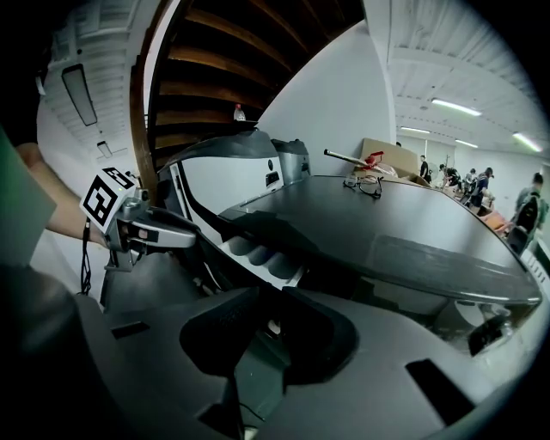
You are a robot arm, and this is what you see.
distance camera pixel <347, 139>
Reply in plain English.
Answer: From where the picture was taken, pixel <347, 139> is about 109.3 centimetres away.
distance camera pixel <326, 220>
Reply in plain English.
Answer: From where the picture was taken, pixel <326, 220> is about 16.0 centimetres away.
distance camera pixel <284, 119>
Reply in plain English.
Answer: From where the picture was taken, pixel <284, 119> is about 127.4 centimetres away.
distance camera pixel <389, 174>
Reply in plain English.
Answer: From where the picture was taken, pixel <389, 174> is about 57.5 centimetres away.
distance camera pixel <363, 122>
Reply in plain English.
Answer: From where the picture was taken, pixel <363, 122> is about 92.9 centimetres away.
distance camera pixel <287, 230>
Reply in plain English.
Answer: From where the picture was taken, pixel <287, 230> is about 15.5 centimetres away.
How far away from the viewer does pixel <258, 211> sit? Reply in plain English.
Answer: Relative to the camera, pixel <258, 211> sits at a depth of 23.9 centimetres.
